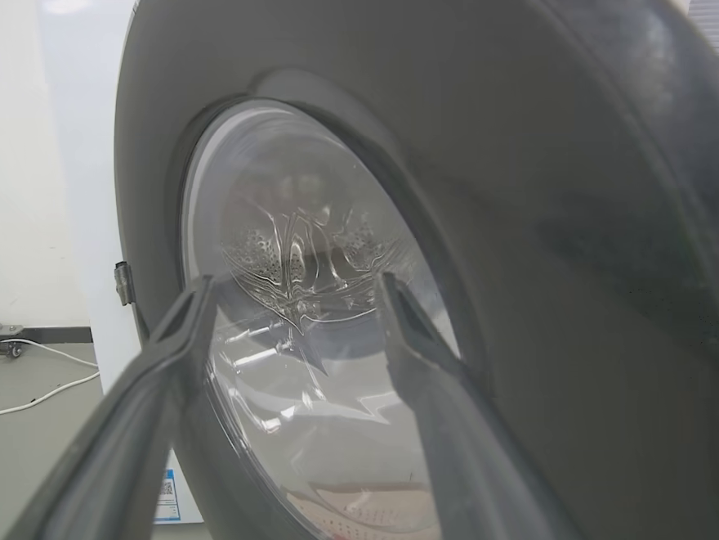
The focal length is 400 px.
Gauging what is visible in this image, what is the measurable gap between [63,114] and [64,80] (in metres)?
0.033

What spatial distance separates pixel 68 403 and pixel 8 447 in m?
0.143

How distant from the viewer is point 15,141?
0.827 m

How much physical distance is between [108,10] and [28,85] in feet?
2.313

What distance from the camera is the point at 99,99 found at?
0.363m

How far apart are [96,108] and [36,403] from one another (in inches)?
32.22

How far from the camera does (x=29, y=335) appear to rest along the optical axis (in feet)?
3.313

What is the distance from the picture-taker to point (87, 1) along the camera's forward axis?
0.331 metres

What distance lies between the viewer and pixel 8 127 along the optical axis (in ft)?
2.664

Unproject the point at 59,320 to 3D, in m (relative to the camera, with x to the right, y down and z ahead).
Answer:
(-0.841, 0.144, 1.016)

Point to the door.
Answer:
(601, 225)

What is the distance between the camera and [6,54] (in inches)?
29.80

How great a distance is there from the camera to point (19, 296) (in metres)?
0.965

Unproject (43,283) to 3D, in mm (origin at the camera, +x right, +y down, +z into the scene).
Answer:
(-849, 38, 967)

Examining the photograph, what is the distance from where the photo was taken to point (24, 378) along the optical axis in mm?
896
